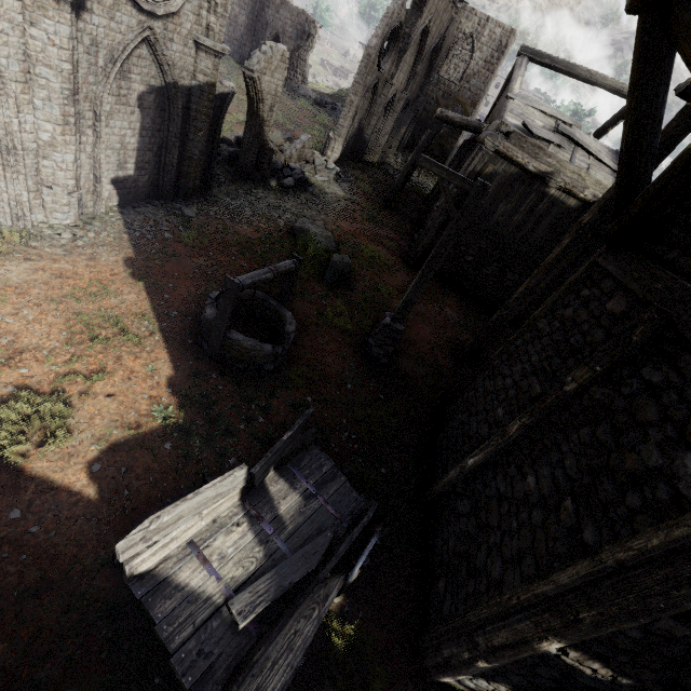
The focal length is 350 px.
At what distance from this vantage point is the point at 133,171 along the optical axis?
9.45 meters

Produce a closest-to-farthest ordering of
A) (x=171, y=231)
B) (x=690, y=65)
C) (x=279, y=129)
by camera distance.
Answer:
(x=690, y=65) → (x=171, y=231) → (x=279, y=129)

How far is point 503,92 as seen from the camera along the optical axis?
15789 mm

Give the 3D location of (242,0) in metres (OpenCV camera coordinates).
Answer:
(-9.66, -32.32, 32.38)

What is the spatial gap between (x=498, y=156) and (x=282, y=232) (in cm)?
807

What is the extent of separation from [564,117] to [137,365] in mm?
15963

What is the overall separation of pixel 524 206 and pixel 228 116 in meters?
18.6

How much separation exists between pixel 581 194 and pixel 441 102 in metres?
23.6

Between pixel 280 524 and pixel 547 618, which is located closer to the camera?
pixel 547 618

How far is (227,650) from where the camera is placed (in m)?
3.52

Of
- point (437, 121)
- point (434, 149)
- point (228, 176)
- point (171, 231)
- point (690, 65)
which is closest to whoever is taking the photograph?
point (690, 65)

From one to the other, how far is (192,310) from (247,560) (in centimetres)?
554

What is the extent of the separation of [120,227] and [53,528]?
24.2 feet

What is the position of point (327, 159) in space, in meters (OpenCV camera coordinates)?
(-0.96, -10.02, 18.59)

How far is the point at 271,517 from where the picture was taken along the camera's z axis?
15.5ft

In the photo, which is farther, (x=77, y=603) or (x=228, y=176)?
(x=228, y=176)

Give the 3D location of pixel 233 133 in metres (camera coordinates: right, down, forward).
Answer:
(-6.52, -12.38, 20.16)

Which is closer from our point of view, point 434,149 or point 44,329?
point 44,329

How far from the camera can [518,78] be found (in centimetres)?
1331

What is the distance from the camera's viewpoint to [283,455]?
16.9 ft

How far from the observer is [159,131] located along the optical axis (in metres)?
9.45

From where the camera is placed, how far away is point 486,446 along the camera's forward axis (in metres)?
5.91

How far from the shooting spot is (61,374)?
571 centimetres
